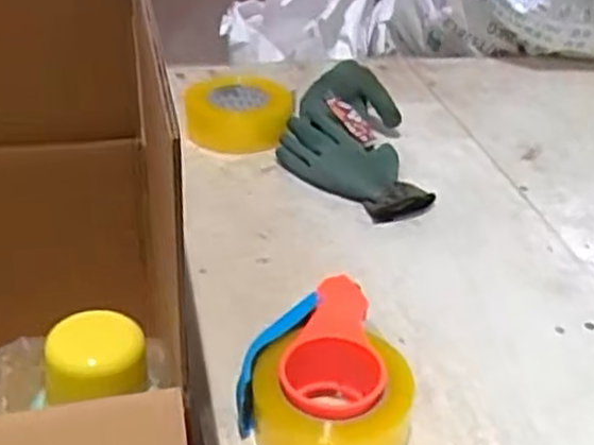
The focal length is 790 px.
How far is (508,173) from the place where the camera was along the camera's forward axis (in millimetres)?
958

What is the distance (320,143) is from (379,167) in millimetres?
78

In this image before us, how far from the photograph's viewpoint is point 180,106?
109.3 cm

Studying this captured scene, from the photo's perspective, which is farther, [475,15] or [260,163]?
[475,15]

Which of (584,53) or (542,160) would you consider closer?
(542,160)

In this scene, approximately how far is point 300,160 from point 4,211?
0.35m

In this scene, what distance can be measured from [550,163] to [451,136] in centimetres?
13.1

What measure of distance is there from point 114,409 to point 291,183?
0.42 metres

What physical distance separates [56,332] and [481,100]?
71.5 centimetres

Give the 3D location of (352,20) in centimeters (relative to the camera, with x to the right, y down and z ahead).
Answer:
(9.4, -34.5, 135.0)

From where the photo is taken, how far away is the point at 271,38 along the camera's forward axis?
133.9cm

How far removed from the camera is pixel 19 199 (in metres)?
0.92

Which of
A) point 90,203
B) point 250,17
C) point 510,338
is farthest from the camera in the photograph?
point 250,17

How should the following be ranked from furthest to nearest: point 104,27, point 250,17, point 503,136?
point 250,17 > point 503,136 > point 104,27

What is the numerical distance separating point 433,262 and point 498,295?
0.08 metres

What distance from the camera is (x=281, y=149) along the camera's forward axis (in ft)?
3.17

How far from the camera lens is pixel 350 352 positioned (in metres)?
0.59

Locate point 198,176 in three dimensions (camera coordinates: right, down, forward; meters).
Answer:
(-0.117, -0.054, 0.942)

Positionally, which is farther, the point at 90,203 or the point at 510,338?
the point at 90,203

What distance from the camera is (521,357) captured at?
0.68 metres

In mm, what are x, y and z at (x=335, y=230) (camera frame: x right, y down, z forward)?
(40, 9, 835)

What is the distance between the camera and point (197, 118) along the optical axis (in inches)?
40.06

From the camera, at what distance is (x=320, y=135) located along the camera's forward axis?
97.4 centimetres
